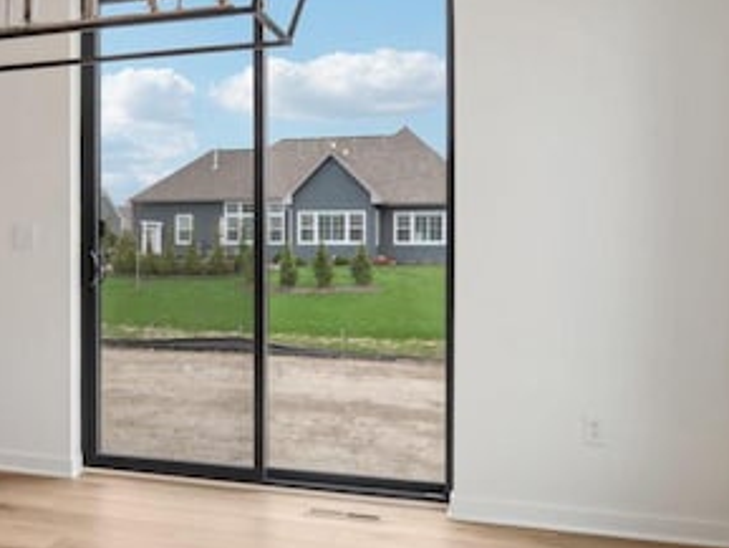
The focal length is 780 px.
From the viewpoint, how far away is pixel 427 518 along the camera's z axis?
11.0 ft

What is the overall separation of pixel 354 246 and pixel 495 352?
2.49 ft

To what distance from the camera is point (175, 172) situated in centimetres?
366

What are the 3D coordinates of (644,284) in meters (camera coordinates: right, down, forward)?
(1.04, 0.03, 3.22)

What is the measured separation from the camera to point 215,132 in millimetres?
3630

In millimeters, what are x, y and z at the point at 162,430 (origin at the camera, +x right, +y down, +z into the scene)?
(-994, 762, 3745)

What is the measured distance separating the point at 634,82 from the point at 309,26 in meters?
1.38

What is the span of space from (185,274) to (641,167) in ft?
6.58

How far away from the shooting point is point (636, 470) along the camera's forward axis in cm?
327

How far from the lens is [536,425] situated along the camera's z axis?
331cm

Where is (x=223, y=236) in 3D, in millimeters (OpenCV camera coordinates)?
(-678, -182, 3636)

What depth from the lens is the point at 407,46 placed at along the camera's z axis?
3.47 meters

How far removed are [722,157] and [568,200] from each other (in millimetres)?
551

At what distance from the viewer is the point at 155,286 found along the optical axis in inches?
145

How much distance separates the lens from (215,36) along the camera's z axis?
3.60 m

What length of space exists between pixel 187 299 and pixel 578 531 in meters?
1.92

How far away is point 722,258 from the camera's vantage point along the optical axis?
10.4 ft

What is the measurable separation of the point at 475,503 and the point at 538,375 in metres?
0.59
